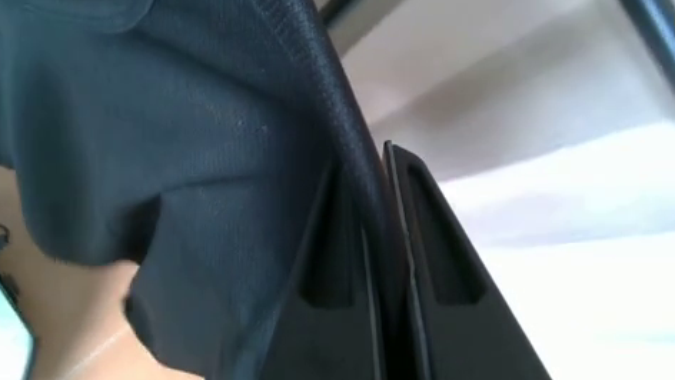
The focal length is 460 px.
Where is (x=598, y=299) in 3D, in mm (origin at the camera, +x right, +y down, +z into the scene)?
(372, 156, 656)

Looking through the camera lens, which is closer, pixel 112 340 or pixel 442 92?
pixel 442 92

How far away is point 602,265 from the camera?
608 millimetres

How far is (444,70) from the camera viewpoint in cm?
62.4

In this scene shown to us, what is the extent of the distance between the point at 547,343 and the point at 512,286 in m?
0.132

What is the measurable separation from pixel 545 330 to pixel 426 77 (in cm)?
48.4

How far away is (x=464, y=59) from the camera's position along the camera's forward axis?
58.7cm

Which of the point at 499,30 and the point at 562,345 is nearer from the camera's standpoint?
the point at 499,30

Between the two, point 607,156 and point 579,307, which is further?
point 579,307

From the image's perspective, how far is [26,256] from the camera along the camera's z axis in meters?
1.061

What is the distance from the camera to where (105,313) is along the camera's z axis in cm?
113.1

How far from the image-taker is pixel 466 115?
0.638 metres

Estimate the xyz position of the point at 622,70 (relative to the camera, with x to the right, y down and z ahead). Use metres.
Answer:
(0.279, -0.117, 0.445)

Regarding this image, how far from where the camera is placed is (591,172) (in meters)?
0.540

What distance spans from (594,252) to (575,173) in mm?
124

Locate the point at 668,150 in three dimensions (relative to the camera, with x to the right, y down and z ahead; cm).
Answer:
(33.1, -3.9, 45.5)

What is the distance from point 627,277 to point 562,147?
0.651 feet

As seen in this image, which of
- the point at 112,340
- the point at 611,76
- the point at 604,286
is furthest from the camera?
the point at 112,340

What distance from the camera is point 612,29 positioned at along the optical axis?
0.431 m

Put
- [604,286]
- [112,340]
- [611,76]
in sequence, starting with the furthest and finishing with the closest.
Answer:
[112,340] → [604,286] → [611,76]

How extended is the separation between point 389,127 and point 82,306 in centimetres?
86.5

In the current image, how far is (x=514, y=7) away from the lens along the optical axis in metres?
0.492

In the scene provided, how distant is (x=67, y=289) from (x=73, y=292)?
14 millimetres
